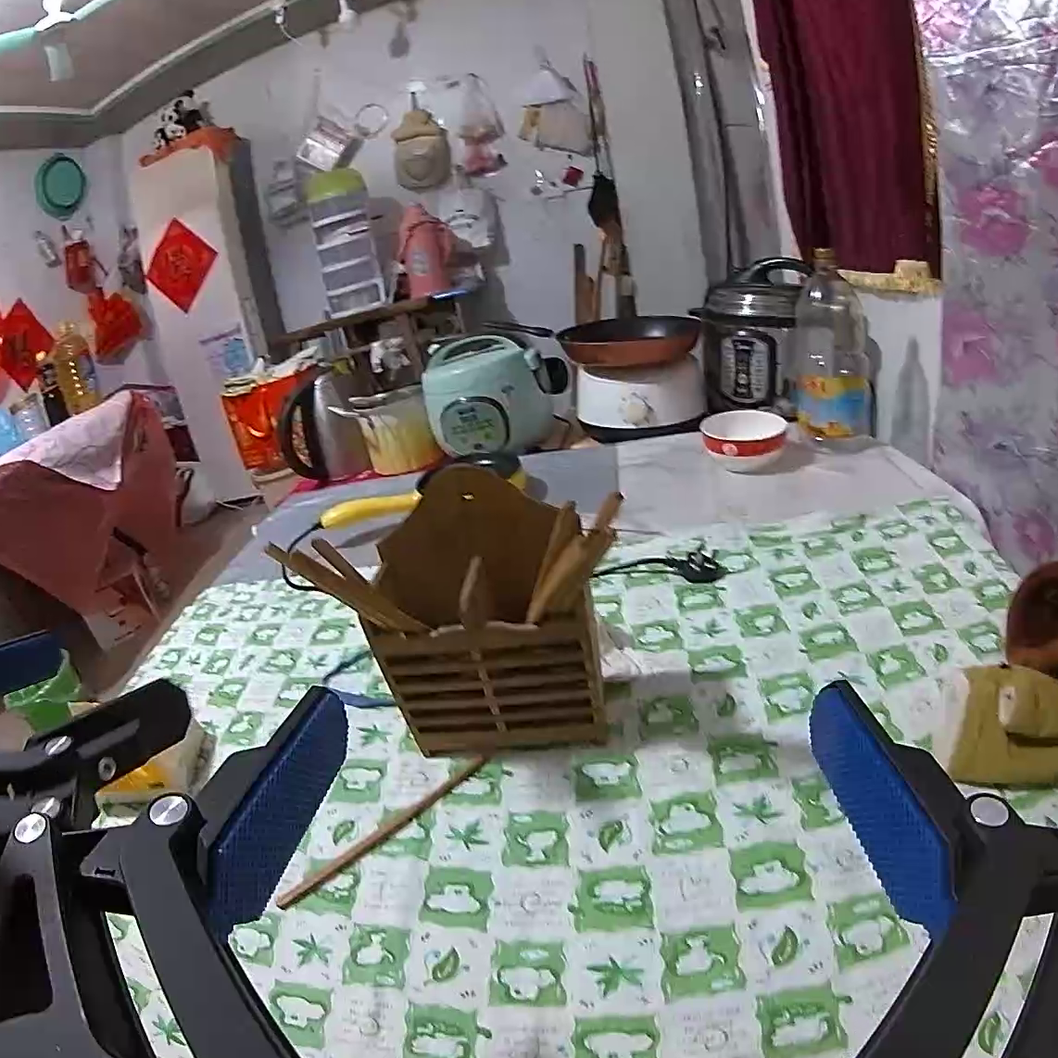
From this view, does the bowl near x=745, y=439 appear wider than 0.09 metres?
yes

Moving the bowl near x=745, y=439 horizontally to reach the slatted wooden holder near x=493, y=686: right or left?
left

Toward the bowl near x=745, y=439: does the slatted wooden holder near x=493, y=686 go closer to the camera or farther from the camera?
farther

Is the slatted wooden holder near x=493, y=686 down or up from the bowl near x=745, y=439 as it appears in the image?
down

